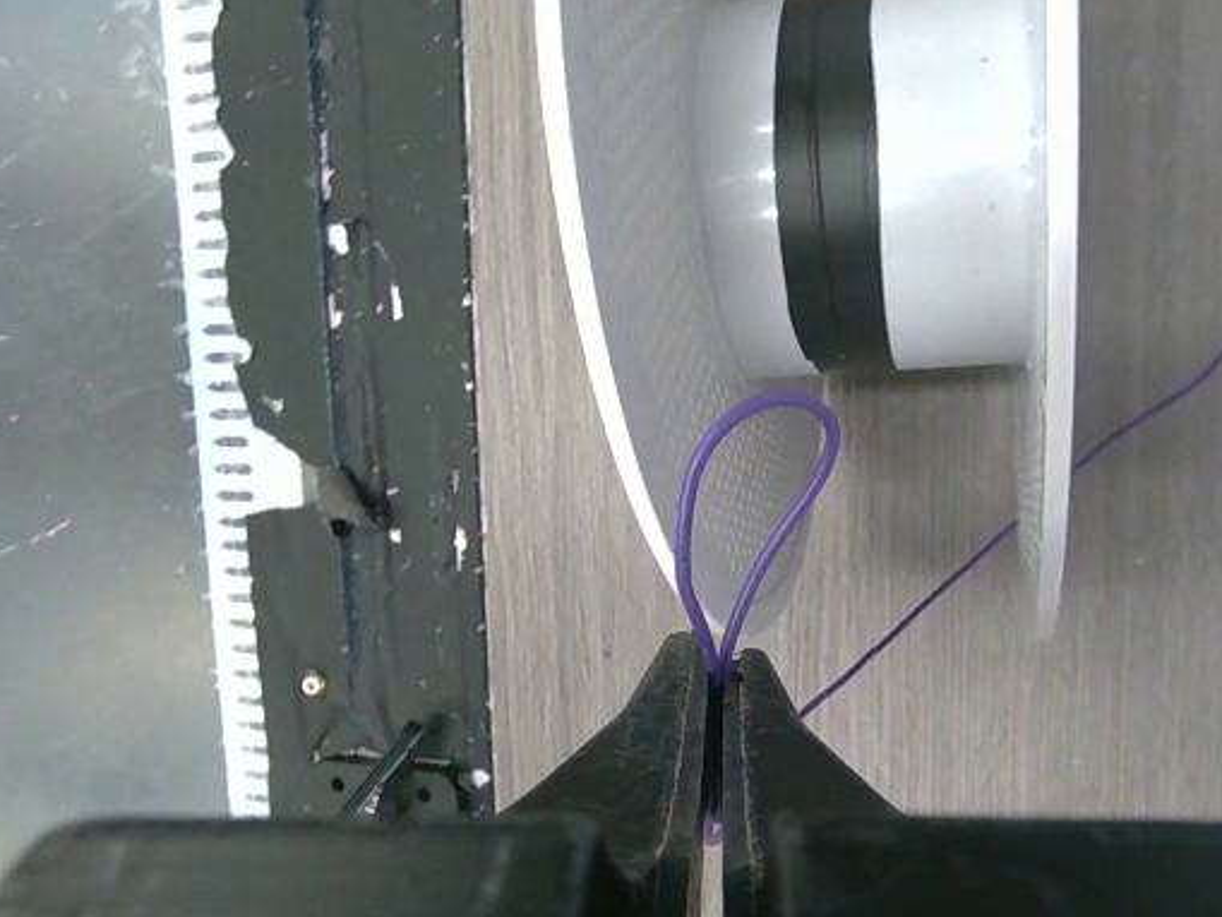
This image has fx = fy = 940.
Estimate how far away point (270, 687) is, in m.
0.393
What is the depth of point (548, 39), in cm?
12.0
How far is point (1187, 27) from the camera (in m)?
0.272
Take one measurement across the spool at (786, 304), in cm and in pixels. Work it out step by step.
Physical span ~ 6.6 cm
Endpoints: (577, 304), (1074, 304)
Apparent span = 1074 - 577 = 497 px
